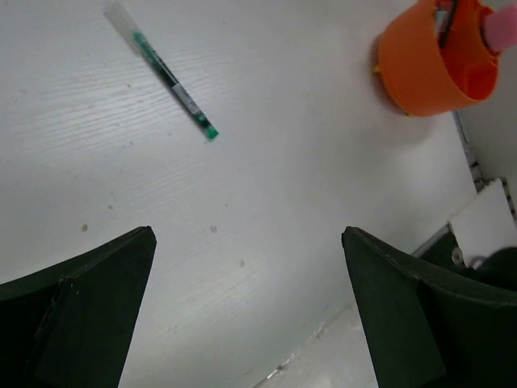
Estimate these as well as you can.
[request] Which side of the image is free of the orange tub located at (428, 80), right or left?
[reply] left
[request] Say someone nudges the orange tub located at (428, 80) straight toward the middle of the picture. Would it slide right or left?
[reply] left
